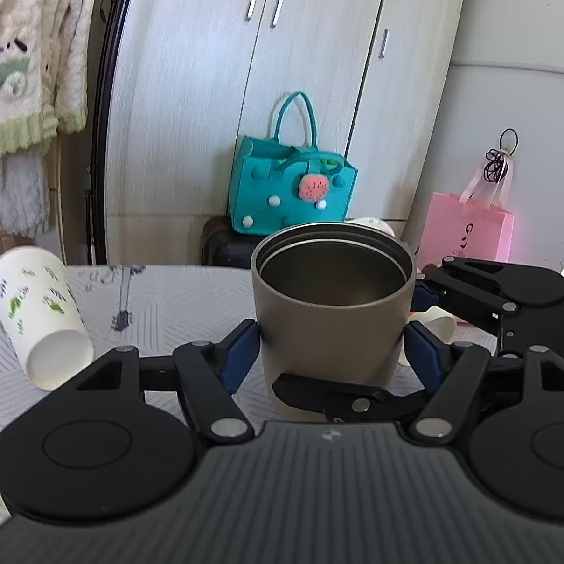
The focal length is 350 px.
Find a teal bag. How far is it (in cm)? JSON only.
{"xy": [279, 185], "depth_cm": 78.5}
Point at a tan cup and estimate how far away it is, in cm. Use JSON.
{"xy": [333, 287], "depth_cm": 18.7}
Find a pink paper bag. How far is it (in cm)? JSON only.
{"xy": [463, 226], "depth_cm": 99.7}
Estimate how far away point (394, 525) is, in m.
0.035
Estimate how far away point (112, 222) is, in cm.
80.1
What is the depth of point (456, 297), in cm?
17.9
